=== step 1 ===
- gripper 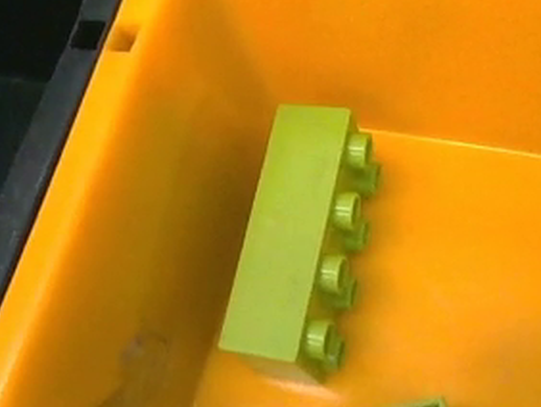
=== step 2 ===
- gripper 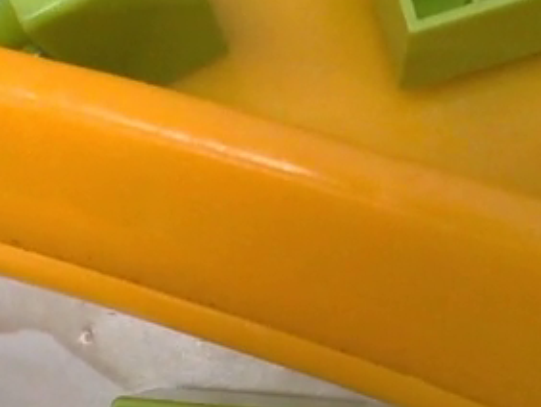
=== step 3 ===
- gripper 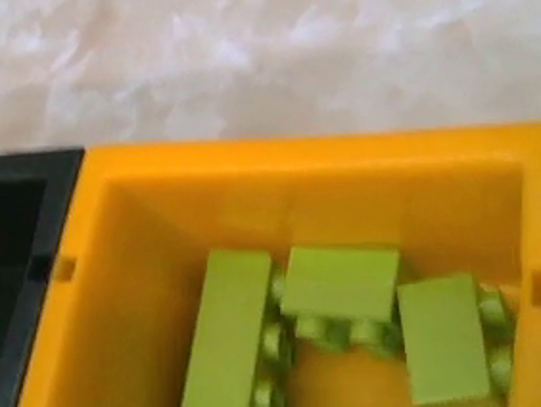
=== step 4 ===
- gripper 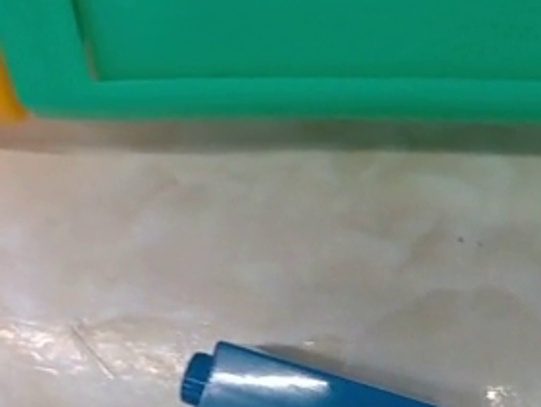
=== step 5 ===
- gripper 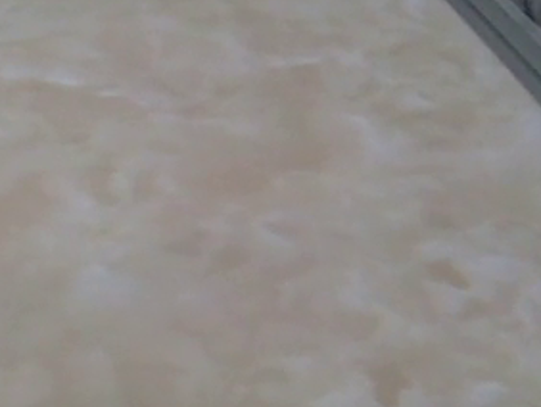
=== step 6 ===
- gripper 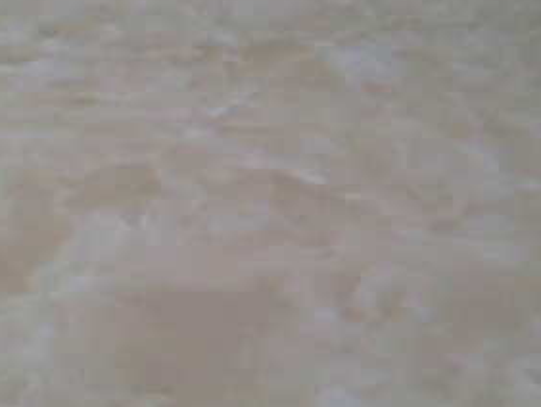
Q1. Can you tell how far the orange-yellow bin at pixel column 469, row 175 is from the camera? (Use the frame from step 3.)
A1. Depth: 6.1 in.

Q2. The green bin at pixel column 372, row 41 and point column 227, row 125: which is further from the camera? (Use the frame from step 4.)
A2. Farther: point column 227, row 125

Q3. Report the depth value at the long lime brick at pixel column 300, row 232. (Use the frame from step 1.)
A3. Approximately 7.0 in.

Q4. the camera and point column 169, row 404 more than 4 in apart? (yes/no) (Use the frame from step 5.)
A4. yes

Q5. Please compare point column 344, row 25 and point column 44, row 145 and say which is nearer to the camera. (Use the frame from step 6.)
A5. Point column 44, row 145, I think.

